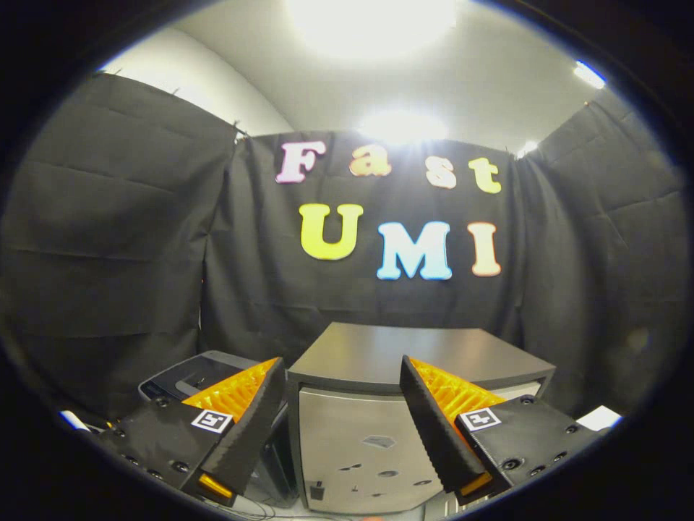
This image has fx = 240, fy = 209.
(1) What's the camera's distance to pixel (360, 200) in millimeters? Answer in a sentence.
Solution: The scene depth at pixel (360, 200) is 1201 mm.
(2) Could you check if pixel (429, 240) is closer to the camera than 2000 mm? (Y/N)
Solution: Y
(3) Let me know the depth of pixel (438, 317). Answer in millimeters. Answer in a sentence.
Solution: Pixel (438, 317) appears at a camera distance of 1034 mm.
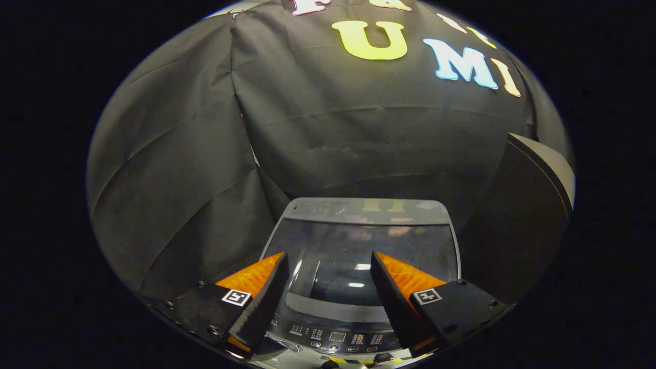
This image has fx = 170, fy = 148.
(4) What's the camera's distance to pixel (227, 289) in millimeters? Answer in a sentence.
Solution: The scene depth at pixel (227, 289) is 66 mm.
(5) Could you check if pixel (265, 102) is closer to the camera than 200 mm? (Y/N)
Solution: N
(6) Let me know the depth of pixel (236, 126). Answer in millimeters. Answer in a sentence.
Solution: Pixel (236, 126) appears at a camera distance of 550 mm.
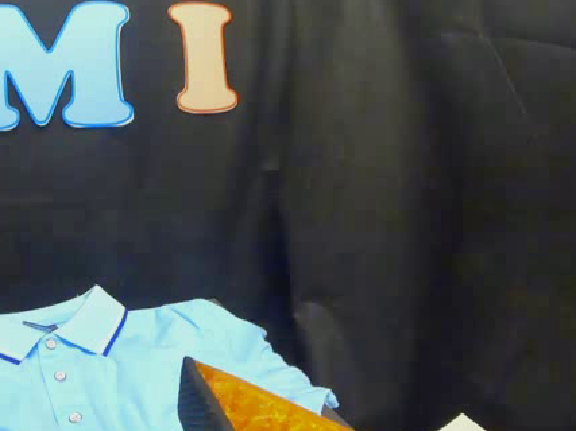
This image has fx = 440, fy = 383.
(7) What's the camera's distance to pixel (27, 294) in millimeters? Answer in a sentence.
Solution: The scene depth at pixel (27, 294) is 863 mm.
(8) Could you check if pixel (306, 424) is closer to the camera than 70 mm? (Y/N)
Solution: N
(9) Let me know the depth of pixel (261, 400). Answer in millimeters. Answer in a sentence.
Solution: Pixel (261, 400) appears at a camera distance of 125 mm.
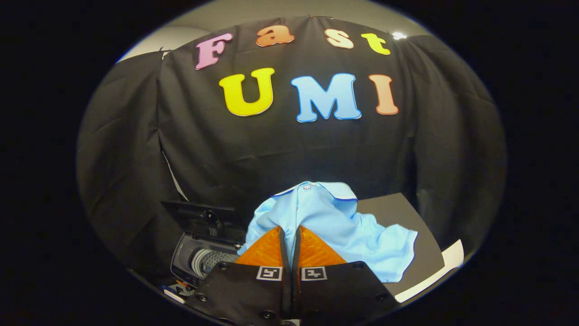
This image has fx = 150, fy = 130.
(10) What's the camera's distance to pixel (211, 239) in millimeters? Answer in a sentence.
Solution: The scene depth at pixel (211, 239) is 462 mm.
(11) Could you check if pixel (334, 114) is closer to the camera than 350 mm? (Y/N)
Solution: N
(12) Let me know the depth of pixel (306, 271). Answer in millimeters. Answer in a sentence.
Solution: Pixel (306, 271) appears at a camera distance of 61 mm.
